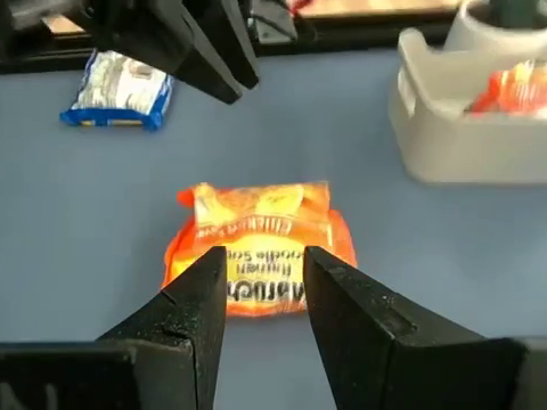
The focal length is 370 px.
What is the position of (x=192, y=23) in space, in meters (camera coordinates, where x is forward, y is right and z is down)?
(0.181, -0.041, -0.090)

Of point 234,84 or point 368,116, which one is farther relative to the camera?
point 368,116

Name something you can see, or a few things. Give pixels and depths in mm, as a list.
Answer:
- packet [258, 244]: 254 mm

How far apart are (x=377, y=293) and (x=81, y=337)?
244 millimetres

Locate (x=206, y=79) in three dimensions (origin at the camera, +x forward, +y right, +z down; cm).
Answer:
(19.4, -3.5, -6.6)

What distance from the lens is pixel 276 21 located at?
0.491 meters

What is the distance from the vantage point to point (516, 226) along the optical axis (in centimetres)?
32.3

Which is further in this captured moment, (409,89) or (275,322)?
(409,89)

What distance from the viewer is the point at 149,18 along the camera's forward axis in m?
0.182

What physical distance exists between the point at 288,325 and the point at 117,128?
0.927 feet

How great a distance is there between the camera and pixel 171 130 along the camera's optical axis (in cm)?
39.6

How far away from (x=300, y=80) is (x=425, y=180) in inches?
7.91

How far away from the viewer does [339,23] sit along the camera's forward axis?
1.699ft

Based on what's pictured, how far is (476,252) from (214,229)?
0.206 metres

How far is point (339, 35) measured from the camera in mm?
500

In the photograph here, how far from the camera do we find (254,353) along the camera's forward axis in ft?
0.815

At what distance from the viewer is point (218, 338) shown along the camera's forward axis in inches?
3.37
